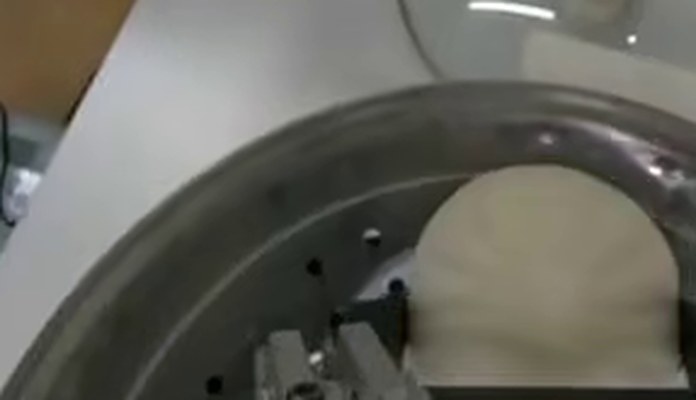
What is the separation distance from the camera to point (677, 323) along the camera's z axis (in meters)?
0.219

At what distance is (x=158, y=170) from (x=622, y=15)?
0.300 metres

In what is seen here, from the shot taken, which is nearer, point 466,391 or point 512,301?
point 466,391

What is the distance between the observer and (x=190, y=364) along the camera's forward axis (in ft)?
1.010

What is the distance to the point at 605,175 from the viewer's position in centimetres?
27.6

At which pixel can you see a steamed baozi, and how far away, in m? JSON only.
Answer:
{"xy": [532, 282], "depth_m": 0.224}

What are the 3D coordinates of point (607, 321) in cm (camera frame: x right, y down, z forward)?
(7.3, 3.4, 21.9)

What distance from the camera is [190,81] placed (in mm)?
528

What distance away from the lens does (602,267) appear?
22.2 cm

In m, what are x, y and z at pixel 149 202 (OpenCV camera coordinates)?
(-0.113, 0.000, 0.504)

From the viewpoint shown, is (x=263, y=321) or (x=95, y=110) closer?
(x=263, y=321)

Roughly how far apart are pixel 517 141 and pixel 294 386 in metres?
0.149

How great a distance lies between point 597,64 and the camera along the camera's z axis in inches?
11.22

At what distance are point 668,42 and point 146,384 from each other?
1.232 feet

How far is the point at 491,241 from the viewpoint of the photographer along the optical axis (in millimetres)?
230

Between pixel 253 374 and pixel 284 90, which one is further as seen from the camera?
pixel 284 90

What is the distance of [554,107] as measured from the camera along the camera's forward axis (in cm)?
26.7

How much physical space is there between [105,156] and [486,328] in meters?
0.350
